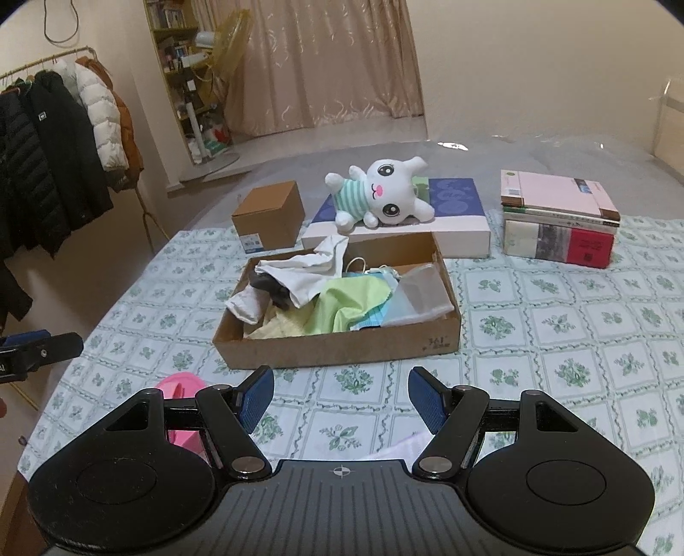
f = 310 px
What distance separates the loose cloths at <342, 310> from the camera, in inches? Approximately 17 inches.
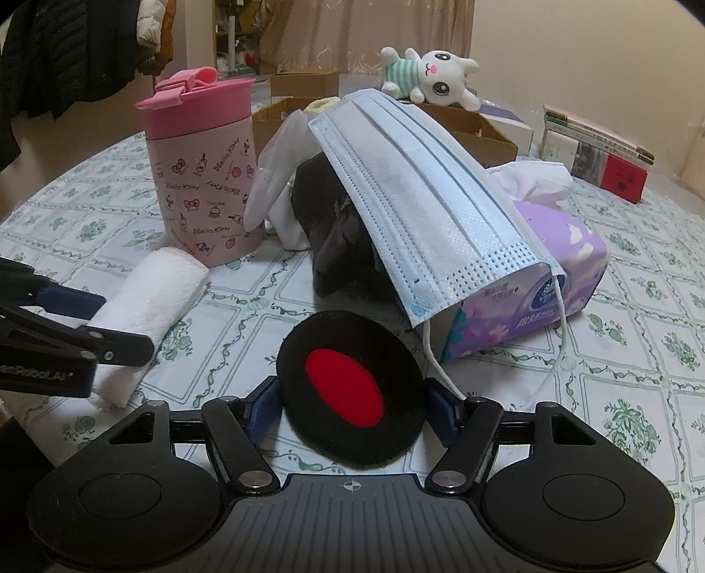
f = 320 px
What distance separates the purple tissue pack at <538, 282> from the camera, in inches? Approximately 6 inches.
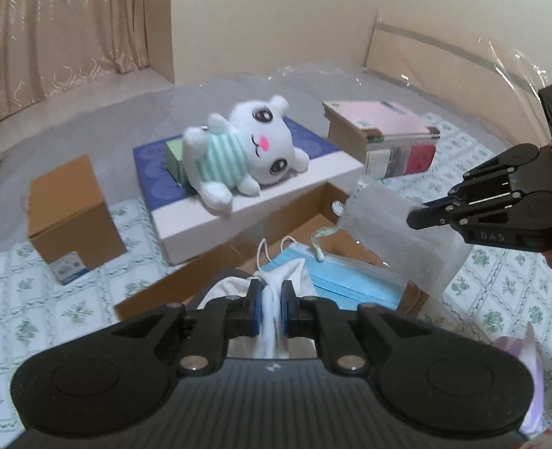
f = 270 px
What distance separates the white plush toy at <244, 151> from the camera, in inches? Approximately 13 inches.
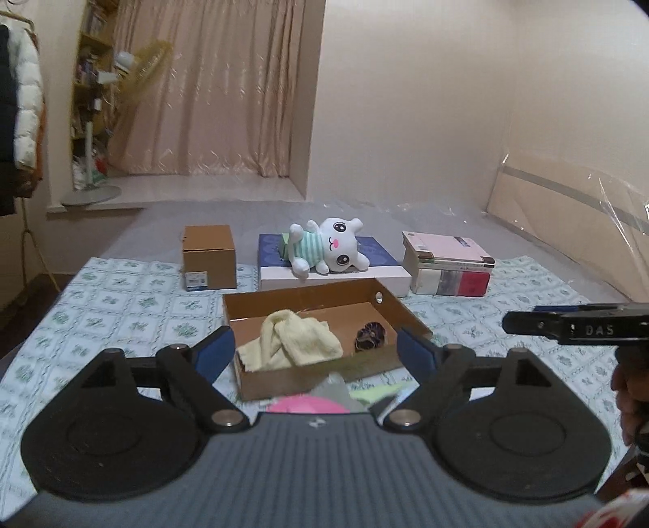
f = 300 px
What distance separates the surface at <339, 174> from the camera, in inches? Approximately 59 inches.
